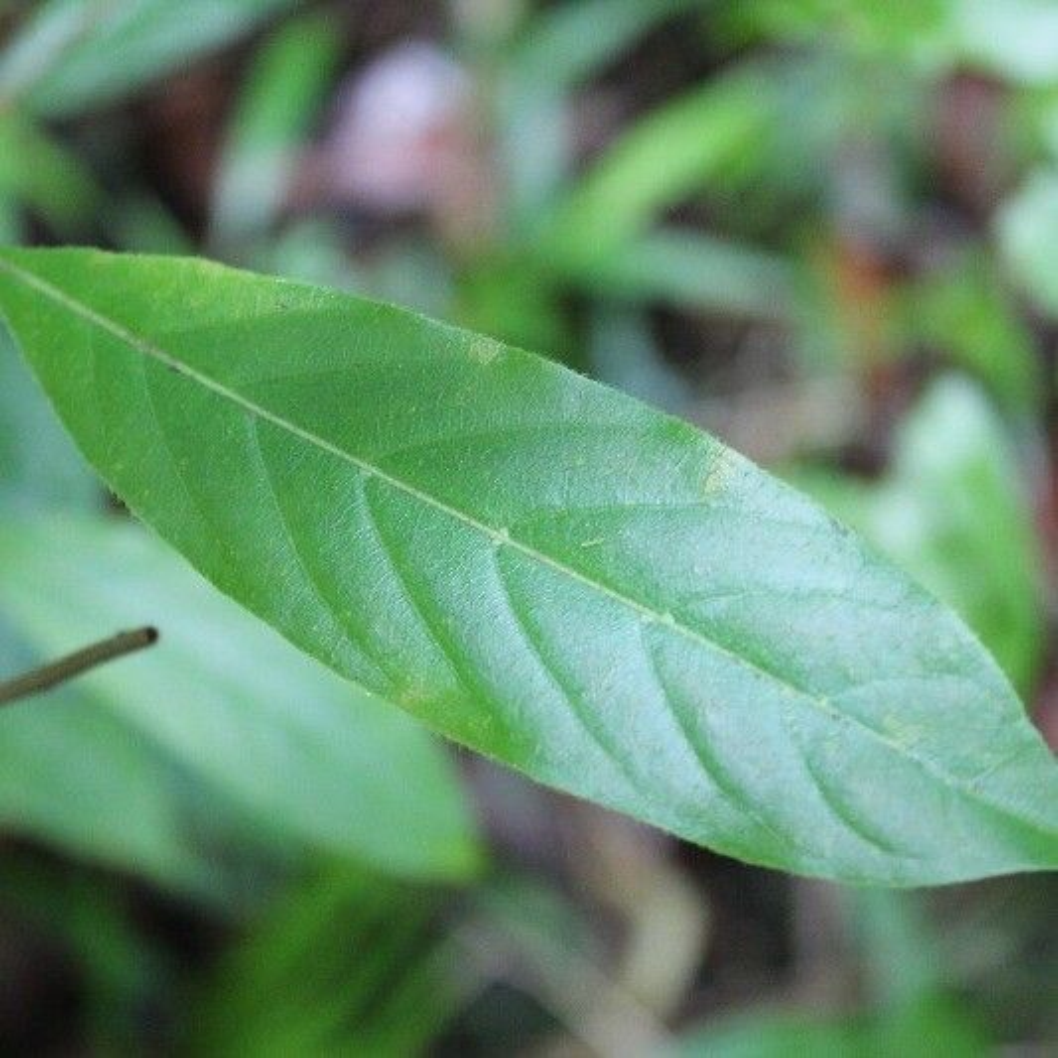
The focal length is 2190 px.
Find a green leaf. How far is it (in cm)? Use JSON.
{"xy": [957, 521], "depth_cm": 36.9}
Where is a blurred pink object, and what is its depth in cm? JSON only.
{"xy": [407, 137], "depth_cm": 46.6}
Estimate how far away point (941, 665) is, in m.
0.21
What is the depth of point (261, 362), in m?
0.21
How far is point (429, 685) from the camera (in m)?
0.21
